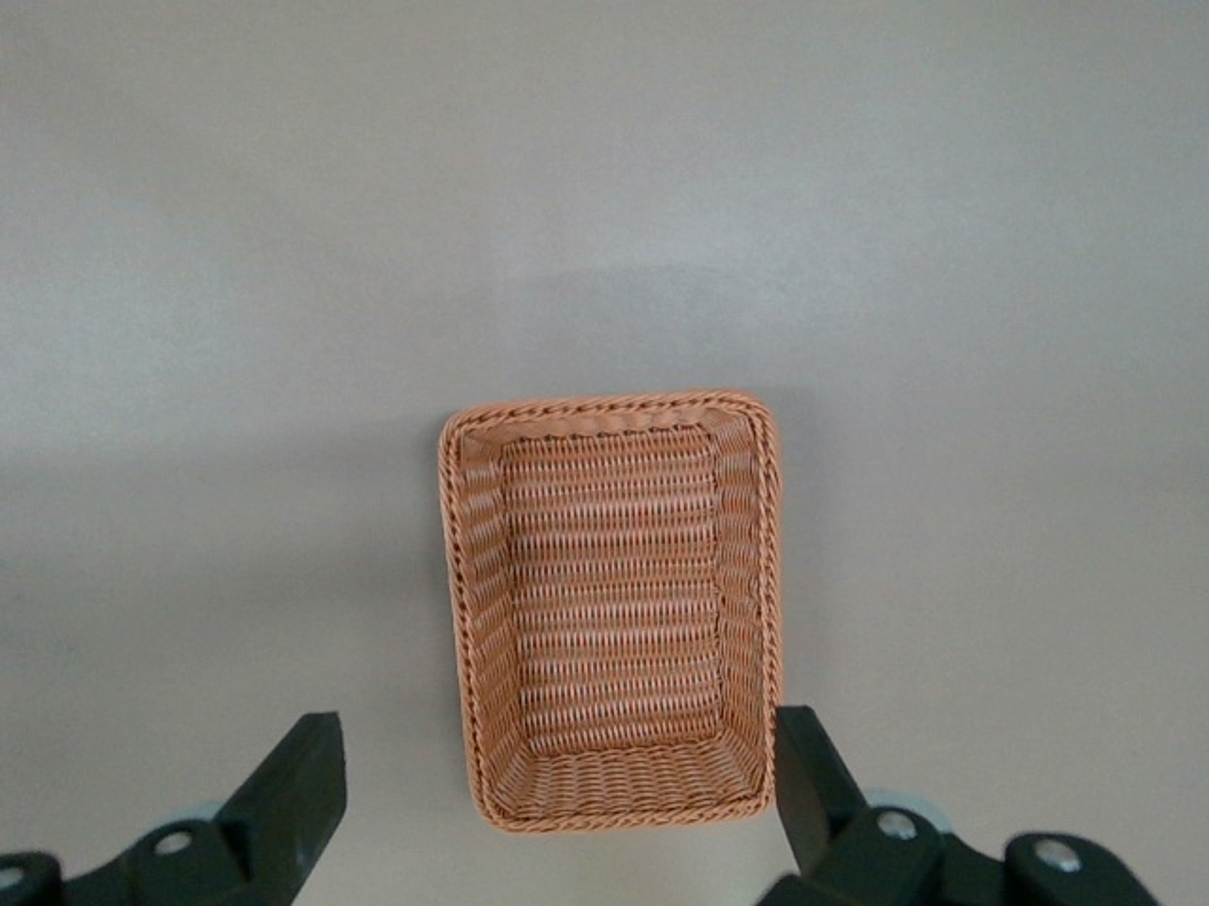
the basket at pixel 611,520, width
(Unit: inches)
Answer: 9.5
